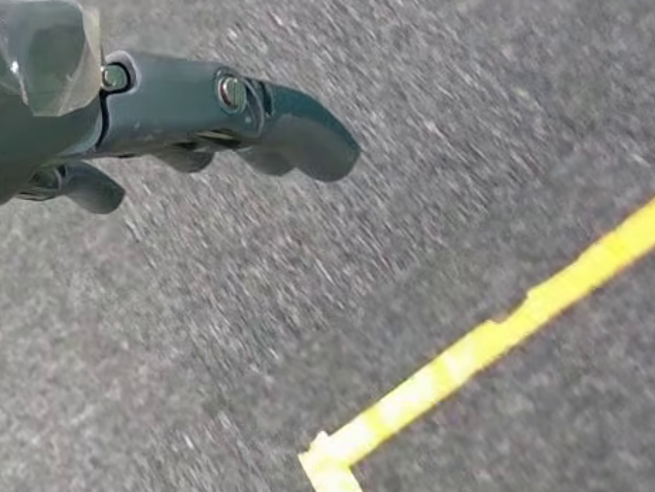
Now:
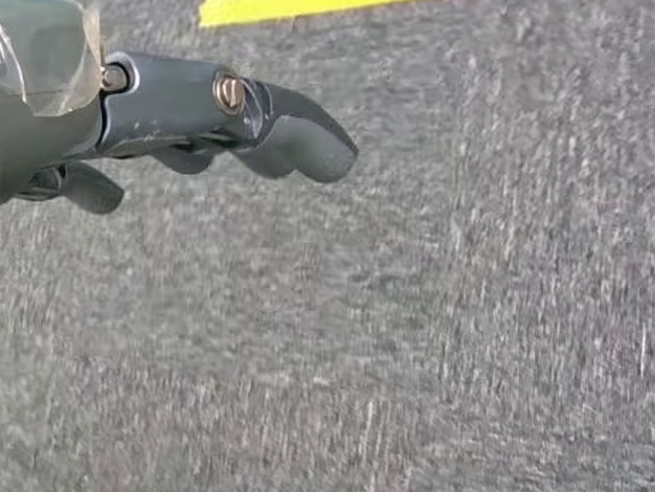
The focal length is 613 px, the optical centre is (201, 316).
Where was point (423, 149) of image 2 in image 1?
[474, 101]
